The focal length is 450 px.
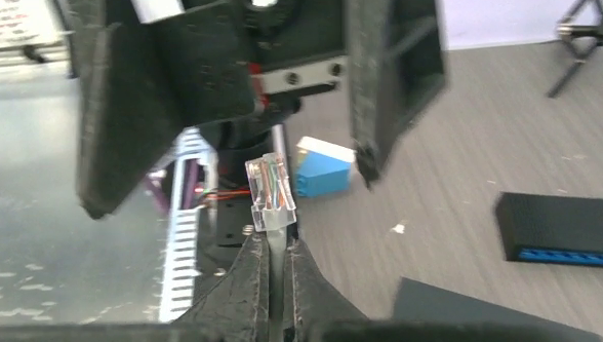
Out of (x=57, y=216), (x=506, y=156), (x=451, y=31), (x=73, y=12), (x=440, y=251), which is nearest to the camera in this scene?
(x=73, y=12)

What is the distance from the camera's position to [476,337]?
0.03 meters

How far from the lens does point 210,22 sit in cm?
18.4

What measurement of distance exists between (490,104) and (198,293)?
1.442ft

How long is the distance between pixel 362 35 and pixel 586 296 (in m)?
0.38

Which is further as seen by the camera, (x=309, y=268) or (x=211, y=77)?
(x=211, y=77)

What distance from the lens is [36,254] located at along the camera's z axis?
42.8cm

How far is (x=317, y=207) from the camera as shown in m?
0.47

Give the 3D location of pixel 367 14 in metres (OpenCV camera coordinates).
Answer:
(0.018, -0.043, 0.126)

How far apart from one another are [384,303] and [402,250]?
62 mm

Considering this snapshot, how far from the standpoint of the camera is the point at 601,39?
2.010 feet

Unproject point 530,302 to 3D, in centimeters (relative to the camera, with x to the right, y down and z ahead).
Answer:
(20.1, 11.6, 38.8)

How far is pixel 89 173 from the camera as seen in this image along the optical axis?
13.9cm

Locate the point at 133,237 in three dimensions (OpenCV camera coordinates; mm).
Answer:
(-170, 68, 441)

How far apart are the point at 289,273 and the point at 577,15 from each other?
2.501ft

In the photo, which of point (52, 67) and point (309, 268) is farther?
point (52, 67)

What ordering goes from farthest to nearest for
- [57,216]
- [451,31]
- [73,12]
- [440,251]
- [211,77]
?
[451,31] → [57,216] → [440,251] → [211,77] → [73,12]

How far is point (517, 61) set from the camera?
664 millimetres

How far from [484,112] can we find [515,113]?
39mm

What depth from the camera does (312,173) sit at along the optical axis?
18.29 inches

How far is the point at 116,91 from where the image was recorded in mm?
156

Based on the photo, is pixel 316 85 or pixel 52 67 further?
pixel 52 67

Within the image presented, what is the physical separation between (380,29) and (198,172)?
41.1 centimetres
